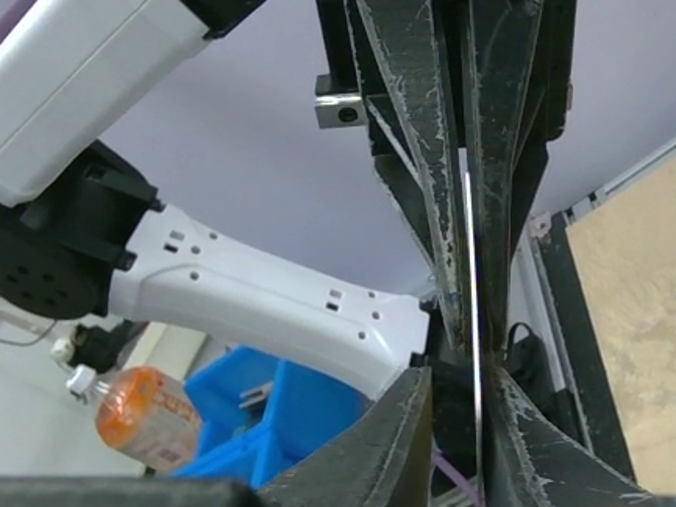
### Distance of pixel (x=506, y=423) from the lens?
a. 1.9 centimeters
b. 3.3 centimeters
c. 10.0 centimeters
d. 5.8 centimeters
c

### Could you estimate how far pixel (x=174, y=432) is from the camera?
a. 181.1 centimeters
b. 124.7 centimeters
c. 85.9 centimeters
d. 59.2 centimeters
c

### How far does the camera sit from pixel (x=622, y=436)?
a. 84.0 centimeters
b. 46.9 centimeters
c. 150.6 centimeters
b

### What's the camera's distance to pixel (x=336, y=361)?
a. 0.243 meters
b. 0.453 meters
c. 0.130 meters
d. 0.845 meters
b

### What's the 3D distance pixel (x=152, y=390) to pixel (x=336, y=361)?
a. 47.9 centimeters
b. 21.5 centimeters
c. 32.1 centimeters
a

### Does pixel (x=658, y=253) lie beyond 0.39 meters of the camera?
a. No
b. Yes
b

